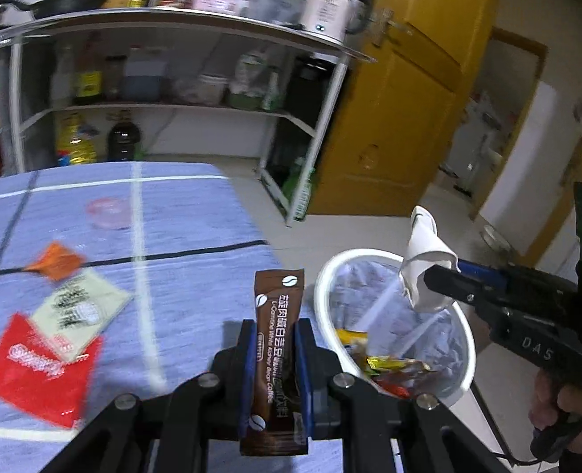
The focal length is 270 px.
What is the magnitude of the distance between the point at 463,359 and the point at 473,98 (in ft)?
10.890

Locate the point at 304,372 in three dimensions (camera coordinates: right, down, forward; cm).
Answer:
(0.5, 4.4, 8.2)

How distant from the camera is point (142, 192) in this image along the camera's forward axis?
0.312m

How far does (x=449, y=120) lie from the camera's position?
48.49 inches

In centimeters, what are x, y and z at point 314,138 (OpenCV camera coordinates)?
(8.6, -34.2, 91.6)

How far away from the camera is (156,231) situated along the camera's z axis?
0.264 m

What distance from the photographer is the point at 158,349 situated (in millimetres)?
168

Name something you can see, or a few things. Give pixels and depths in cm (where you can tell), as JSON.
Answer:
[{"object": "orange wrapper", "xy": [58, 262], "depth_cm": 18.3}, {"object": "brown coffee sachet", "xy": [277, 351], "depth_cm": 10.8}, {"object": "blue checked worktop", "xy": [171, 226], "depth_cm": 27.8}, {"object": "red packet", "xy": [42, 369]}, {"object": "cream packet", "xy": [80, 311], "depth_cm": 15.5}]

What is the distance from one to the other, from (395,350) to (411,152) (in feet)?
3.764

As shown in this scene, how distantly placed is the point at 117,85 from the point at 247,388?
43.70 inches

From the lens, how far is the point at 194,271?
0.239 m

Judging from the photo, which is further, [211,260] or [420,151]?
[420,151]

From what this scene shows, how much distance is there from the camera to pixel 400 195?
4.726ft

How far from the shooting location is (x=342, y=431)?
6.2 centimetres

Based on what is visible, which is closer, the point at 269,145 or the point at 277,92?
the point at 277,92

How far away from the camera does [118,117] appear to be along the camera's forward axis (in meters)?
0.858

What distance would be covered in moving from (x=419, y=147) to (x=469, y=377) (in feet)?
4.209

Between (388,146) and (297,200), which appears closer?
(297,200)
